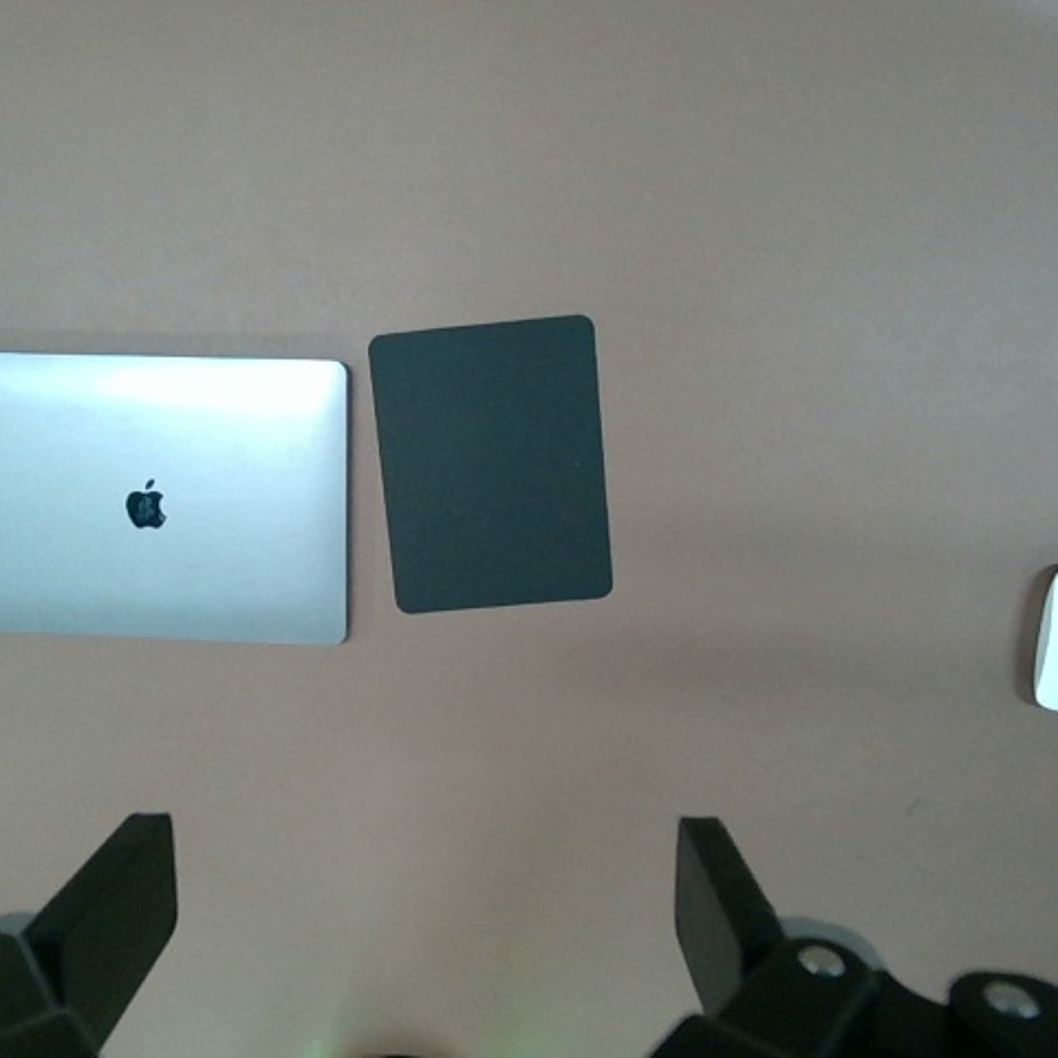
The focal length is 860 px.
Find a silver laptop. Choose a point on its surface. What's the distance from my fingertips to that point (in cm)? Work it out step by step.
Where the fingertips would meet: at (424, 861), depth ~ 16.4 cm
Silver laptop: at (135, 494), depth ~ 63.0 cm
Ahead = object depth - fingertip depth = 63.0 - 16.4 = 46.6 cm
Right of the fingertips ~ -24.3 cm
Down from the fingertips ~ -9.5 cm
Straight-line distance = sqrt(ahead**2 + right**2 + down**2) = sqrt(46.6**2 + (-24.3)**2 + (-9.5)**2) = 53.4 cm
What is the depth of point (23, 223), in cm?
61.1
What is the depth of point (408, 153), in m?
0.60
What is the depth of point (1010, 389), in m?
0.61
